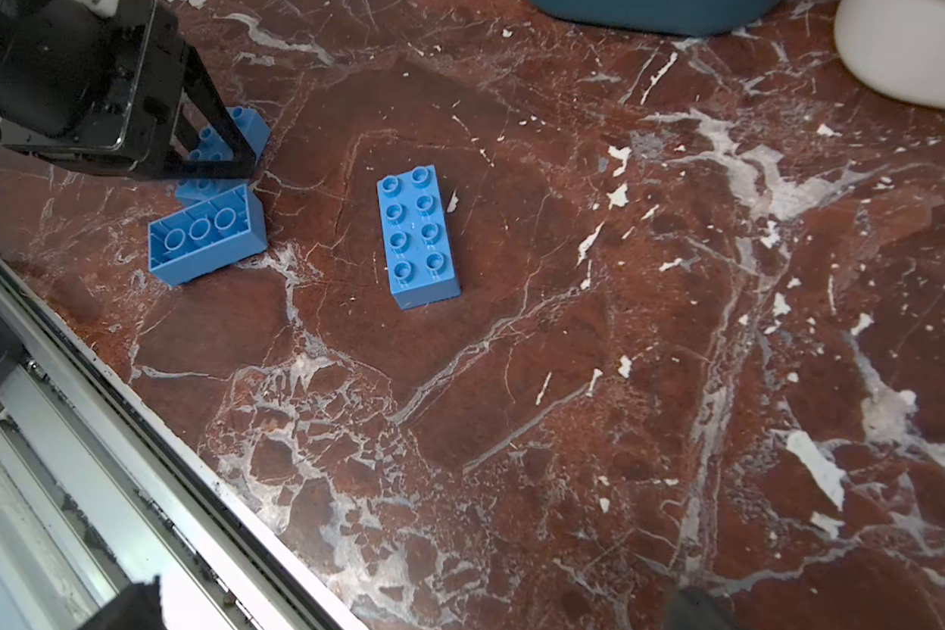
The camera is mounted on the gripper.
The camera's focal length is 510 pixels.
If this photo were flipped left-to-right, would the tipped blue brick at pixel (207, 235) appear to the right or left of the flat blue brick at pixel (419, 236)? Right.
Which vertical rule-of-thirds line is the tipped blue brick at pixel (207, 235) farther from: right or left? Right.
